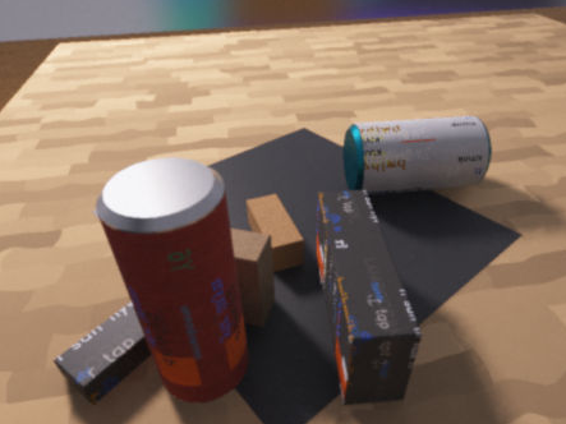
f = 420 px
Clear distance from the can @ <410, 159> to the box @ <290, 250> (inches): 2.8 inches
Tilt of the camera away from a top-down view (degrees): 53 deg
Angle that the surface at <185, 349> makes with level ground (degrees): 90 deg
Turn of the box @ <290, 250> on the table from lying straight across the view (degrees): 71 deg
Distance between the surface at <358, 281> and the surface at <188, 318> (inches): 3.6 inches
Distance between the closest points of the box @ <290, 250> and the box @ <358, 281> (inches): 0.4 inches
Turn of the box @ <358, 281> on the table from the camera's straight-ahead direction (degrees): 2 deg
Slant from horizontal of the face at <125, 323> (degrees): 0 deg
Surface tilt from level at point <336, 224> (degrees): 0 deg
